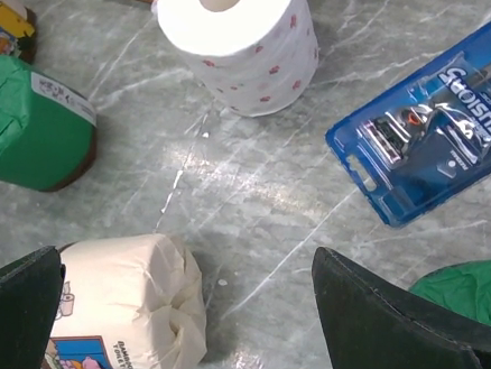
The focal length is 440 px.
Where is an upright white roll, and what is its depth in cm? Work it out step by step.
Location: (238, 21)
Opposite edges: (170, 42), (308, 6)
Apparent span = sqrt((308 - 170)**2 + (42 - 6)**2) = 143 px
True span ~ 10.6 cm
Depth = focal length * true span / apparent span = 440 * 10.6 / 143 = 32.6 cm
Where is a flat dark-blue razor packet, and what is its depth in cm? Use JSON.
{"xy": [444, 122], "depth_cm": 34.0}
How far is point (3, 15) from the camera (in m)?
0.492
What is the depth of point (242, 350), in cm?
38.0
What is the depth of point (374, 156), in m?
0.364
